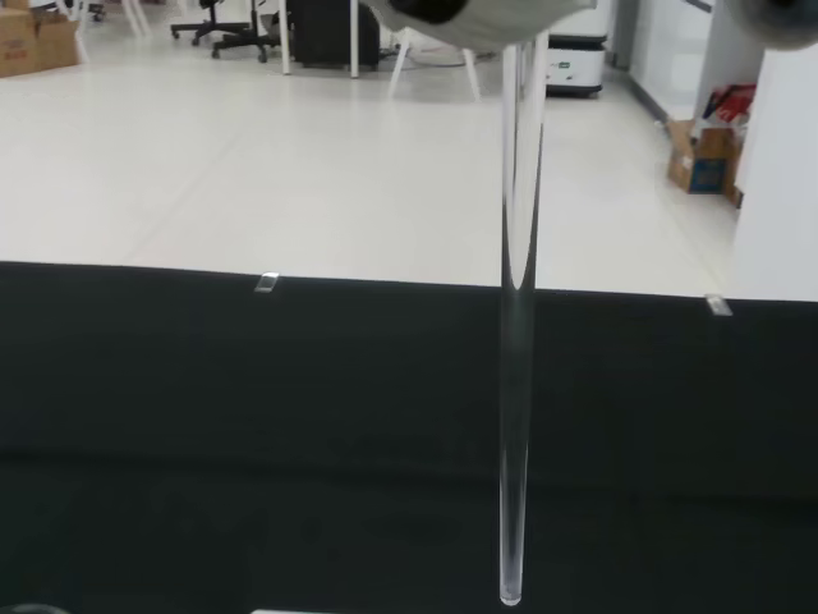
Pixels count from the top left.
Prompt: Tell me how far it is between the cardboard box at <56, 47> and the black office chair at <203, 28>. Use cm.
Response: 84.1 centimetres

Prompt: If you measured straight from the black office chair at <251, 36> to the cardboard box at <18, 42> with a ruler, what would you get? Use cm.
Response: 121.1 centimetres

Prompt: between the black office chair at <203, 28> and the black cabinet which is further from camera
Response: the black office chair

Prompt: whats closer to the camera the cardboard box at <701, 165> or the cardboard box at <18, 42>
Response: the cardboard box at <701, 165>

